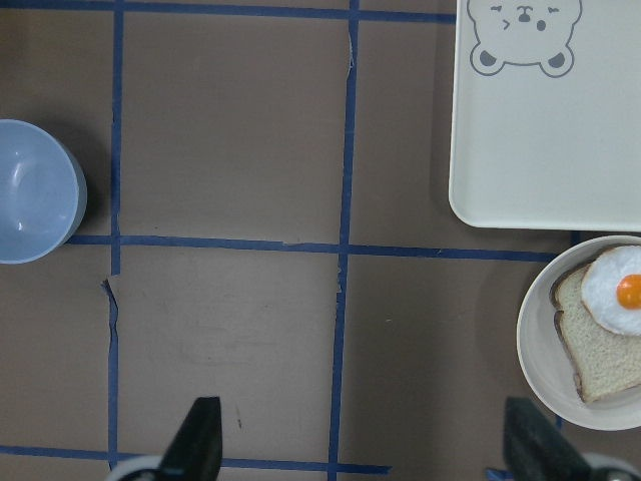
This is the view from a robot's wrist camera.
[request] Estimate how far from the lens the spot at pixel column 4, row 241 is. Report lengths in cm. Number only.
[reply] 47.9
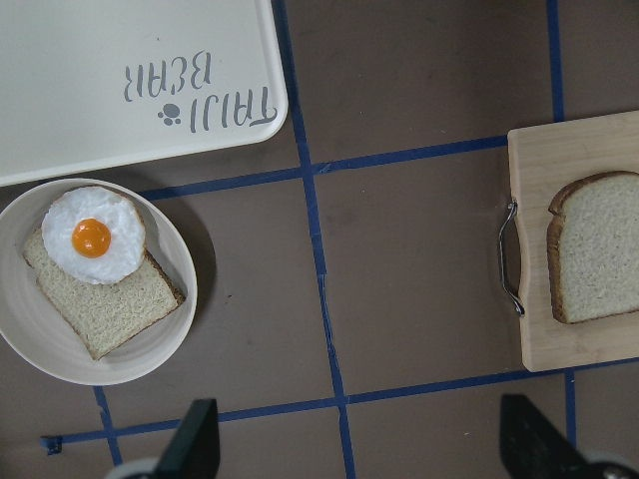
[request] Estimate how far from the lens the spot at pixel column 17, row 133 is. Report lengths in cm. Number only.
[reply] 42.5
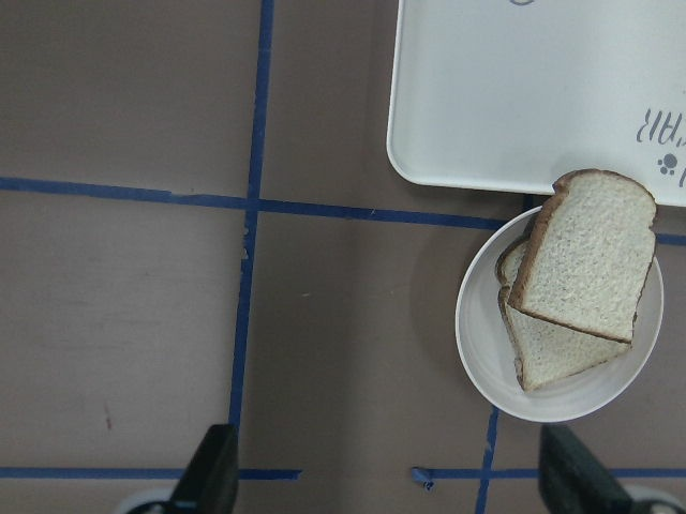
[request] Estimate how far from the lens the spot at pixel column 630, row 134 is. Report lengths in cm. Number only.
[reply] 44.8
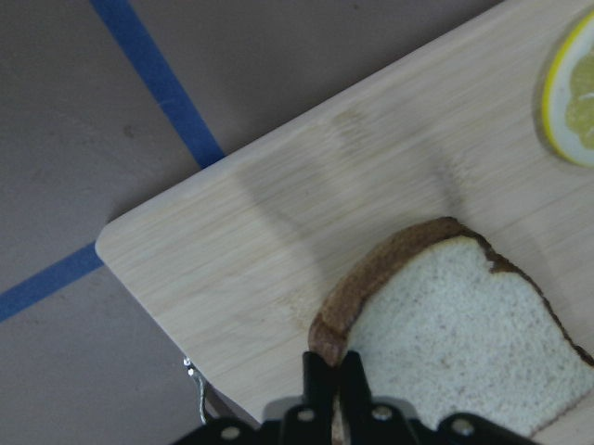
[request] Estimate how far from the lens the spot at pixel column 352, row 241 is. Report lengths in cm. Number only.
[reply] 15.8
